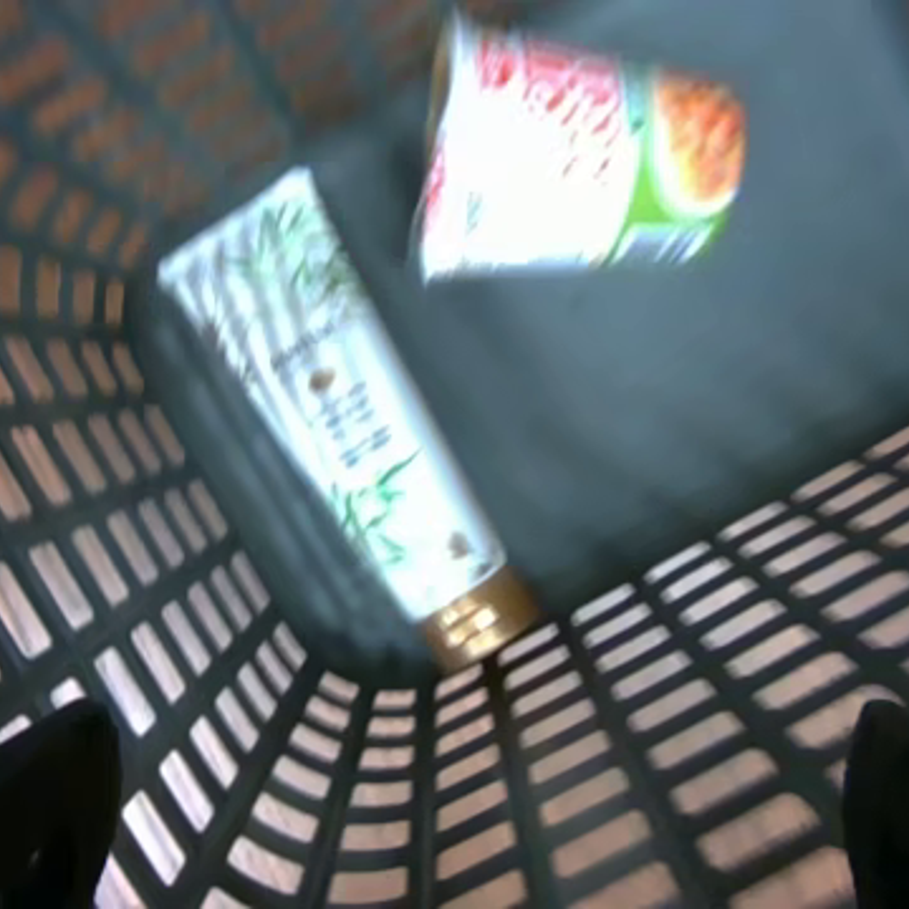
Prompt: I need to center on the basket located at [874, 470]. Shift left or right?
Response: Right

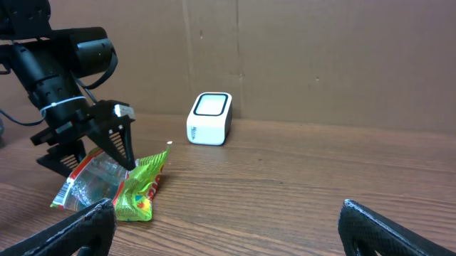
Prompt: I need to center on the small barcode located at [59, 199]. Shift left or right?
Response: Left

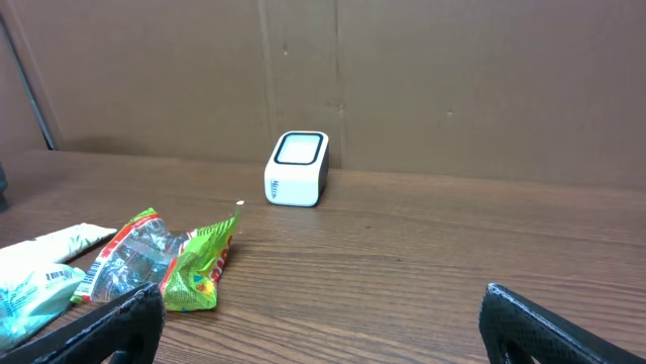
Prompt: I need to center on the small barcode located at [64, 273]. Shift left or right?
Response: Left

